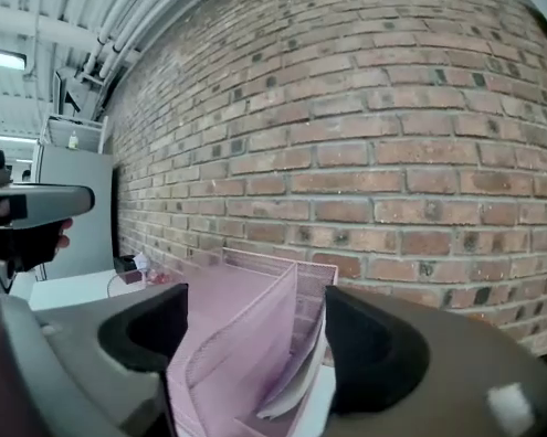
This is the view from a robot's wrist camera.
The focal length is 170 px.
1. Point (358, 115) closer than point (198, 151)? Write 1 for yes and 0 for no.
1
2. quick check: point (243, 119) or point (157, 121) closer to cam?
point (243, 119)
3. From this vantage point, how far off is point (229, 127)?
around 0.448 m
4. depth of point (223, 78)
around 0.440 m
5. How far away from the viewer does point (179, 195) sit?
around 0.563 m
